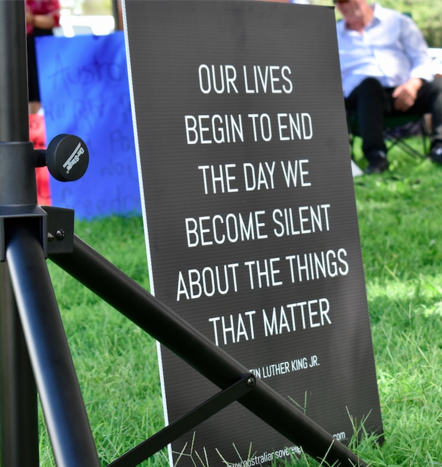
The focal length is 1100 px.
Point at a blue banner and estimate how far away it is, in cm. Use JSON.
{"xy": [91, 119], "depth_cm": 489.9}
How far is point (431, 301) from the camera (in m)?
3.542
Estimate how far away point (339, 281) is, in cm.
291.3
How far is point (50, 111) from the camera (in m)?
4.880
